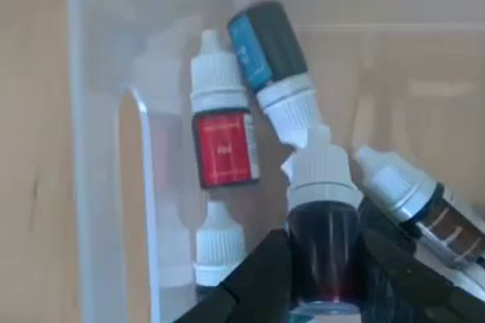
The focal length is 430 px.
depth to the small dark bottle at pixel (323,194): 10.1 centimeters
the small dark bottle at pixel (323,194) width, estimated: 1.7 centimeters
